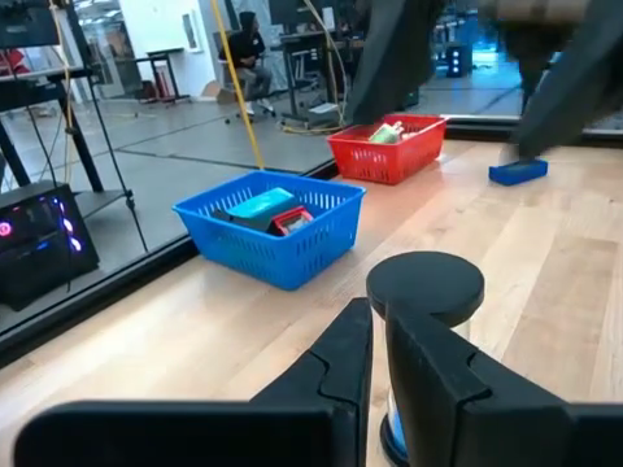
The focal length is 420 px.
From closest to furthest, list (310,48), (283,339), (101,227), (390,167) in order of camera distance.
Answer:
(283,339)
(390,167)
(101,227)
(310,48)

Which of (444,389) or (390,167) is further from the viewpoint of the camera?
(390,167)

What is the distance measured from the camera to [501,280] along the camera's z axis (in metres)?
0.318

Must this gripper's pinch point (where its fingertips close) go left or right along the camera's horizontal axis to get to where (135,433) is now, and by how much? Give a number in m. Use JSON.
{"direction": "left", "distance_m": 0.032}

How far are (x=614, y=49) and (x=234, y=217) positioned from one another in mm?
322

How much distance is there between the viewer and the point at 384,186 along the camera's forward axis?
0.534 metres

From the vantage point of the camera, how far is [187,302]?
35.6 cm

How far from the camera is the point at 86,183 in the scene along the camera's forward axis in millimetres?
3229

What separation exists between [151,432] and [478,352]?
56 millimetres

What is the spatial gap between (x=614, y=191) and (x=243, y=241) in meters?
0.392

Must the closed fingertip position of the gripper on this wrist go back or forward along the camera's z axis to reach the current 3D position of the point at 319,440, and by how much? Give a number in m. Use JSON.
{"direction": "back", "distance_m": 0.073}

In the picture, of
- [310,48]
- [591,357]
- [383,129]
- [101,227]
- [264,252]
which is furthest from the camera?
[310,48]

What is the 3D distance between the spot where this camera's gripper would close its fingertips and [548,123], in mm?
79

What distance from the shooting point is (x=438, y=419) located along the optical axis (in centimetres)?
6.6

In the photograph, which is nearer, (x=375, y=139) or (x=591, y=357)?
(x=591, y=357)

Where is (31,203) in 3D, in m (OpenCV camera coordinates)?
(-1.371, -0.150, 2.134)

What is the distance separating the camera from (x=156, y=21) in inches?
219.77

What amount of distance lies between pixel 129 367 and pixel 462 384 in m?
0.281

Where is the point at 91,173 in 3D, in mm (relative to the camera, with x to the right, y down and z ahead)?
(-1555, -428, 3066)

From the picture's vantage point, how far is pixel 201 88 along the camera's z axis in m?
6.129

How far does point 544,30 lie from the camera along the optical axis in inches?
6.40

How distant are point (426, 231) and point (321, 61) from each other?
433.0 centimetres

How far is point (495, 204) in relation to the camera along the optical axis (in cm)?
44.2

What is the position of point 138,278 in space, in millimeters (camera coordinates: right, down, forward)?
(-156, 41, 388)

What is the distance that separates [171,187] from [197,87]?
3.255 meters

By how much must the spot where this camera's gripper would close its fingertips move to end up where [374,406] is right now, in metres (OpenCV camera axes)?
(0.019, 0.076, 0.123)

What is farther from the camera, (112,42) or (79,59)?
(112,42)
